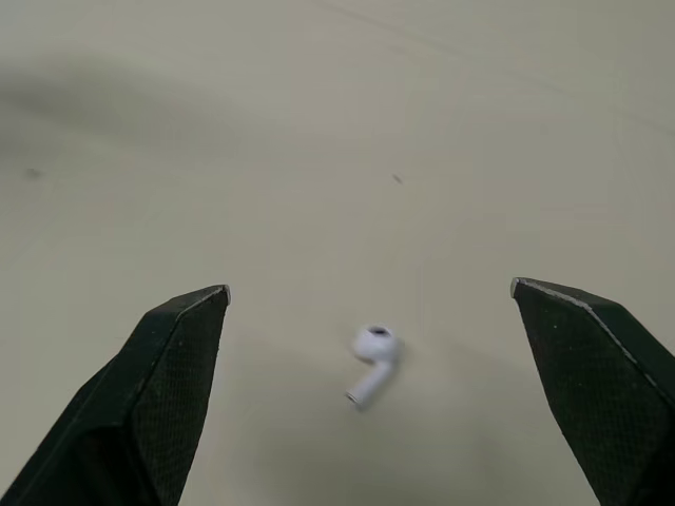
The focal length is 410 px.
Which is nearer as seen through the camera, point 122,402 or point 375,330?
point 122,402

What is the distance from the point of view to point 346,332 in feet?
0.54

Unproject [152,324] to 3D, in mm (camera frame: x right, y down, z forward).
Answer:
(-33, 12, 72)

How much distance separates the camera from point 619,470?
2.57 inches

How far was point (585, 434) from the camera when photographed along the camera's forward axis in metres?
0.07

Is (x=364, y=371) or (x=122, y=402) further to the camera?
(x=364, y=371)

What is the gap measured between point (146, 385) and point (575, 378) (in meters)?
0.07

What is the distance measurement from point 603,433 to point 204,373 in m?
0.07

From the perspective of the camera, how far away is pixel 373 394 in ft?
0.49

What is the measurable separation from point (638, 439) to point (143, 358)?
77mm

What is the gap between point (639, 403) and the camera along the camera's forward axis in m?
0.06

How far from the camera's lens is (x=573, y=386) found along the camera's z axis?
0.08 metres

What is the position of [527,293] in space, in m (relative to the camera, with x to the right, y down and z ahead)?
(0.044, 0.009, 0.096)

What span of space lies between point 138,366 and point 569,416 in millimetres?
78

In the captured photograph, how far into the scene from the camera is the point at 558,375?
82 millimetres

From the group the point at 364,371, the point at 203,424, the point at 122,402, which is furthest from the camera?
the point at 364,371

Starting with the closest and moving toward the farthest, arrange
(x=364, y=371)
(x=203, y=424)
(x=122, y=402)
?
(x=122, y=402)
(x=203, y=424)
(x=364, y=371)

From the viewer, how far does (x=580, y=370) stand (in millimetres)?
75

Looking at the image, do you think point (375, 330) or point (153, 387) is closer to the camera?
point (153, 387)

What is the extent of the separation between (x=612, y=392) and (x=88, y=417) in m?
0.08

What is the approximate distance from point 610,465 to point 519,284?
0.140 ft

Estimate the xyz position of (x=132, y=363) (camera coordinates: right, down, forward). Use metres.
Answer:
(-0.032, 0.017, 0.063)

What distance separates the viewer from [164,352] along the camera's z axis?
66 mm
